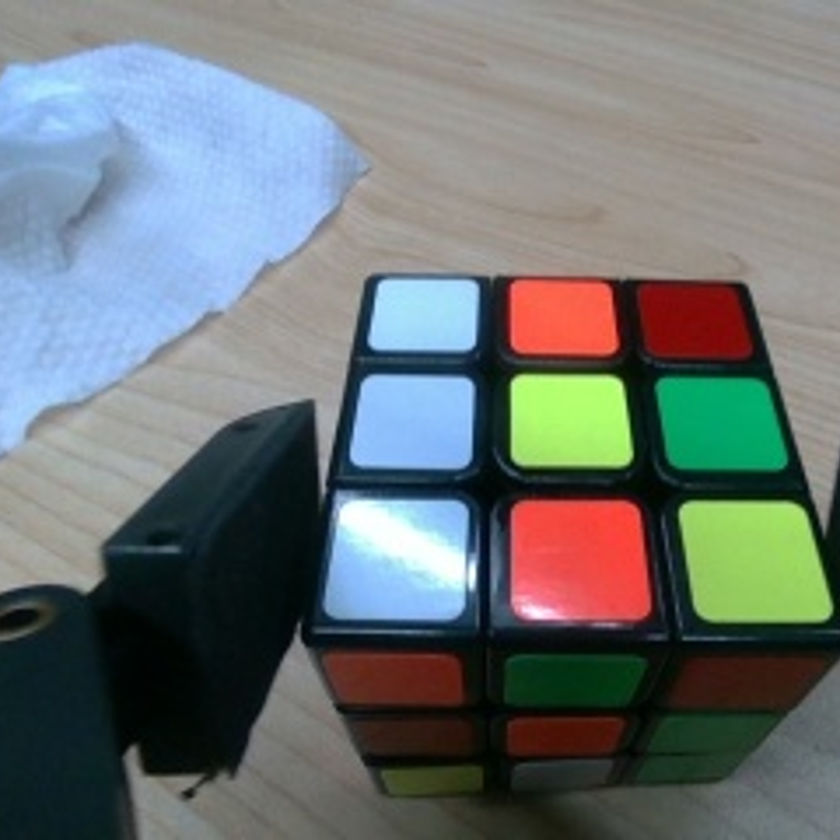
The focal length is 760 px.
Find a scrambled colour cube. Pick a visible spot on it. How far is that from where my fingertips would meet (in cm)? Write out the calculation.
Where the fingertips would meet: at (559, 463), depth ≈ 11.2 cm
Scrambled colour cube: at (565, 561), depth ≈ 7.3 cm
Ahead = object depth - fingertip depth = 7.3 - 11.2 = -3.9 cm
Right of the fingertips ≈ -0.2 cm
Down from the fingertips ≈ 0.7 cm
Straight-line distance = sqrt(ahead^2 + right^2 + down^2) = sqrt((-3.9)^2 + (-0.2)^2 + 0.7^2) = 4.0 cm
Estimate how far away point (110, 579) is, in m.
0.062
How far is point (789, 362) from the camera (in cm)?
17.8
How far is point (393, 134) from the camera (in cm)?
23.9
